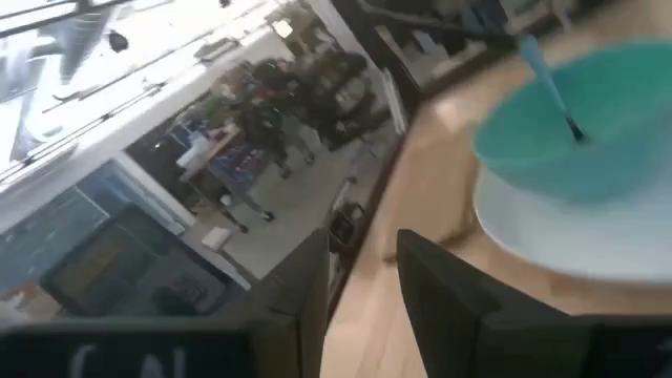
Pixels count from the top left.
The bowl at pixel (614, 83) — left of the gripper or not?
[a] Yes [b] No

[b]

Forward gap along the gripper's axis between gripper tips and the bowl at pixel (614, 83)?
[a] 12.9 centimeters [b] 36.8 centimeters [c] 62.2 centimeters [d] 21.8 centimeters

[d]

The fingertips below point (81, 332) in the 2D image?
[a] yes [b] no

[b]

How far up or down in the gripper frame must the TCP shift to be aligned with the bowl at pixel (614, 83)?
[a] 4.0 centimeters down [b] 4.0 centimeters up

[b]

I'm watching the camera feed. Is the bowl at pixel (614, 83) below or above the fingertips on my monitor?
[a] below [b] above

[b]

